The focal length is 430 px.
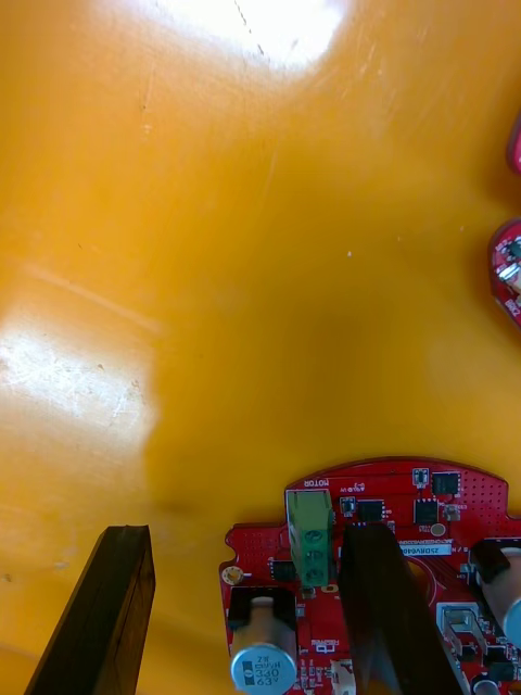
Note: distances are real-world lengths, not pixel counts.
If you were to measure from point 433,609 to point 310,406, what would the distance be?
6.8cm

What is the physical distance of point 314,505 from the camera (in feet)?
0.345

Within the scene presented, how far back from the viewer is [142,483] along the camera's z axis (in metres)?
0.111

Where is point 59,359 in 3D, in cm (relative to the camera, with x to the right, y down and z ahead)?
(-4.4, 0.5, 9.9)

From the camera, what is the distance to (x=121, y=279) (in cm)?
9.1

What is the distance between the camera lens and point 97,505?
0.114 meters

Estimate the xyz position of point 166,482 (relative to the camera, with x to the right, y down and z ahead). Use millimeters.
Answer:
(-22, 38, 110)

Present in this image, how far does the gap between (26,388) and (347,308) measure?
0.078 meters

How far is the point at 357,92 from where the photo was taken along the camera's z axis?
0.247 feet

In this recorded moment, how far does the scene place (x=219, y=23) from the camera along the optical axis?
0.073 metres

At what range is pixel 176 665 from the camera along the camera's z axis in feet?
0.452

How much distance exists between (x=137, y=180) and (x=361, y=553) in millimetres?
89

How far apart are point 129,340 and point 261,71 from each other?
0.196 feet

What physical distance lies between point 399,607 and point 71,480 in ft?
0.272

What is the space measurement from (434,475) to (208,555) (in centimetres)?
6.5

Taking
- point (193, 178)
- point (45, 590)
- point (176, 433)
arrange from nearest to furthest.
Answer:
1. point (193, 178)
2. point (176, 433)
3. point (45, 590)

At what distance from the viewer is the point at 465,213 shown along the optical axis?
8.1cm

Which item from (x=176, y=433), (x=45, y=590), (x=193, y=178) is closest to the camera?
(x=193, y=178)

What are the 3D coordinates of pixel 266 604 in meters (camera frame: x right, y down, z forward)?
(0.004, 0.070, 0.111)

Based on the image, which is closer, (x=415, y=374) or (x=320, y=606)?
(x=415, y=374)

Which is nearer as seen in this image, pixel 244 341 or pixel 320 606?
pixel 244 341

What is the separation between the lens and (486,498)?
104 mm

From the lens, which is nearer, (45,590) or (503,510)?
(503,510)
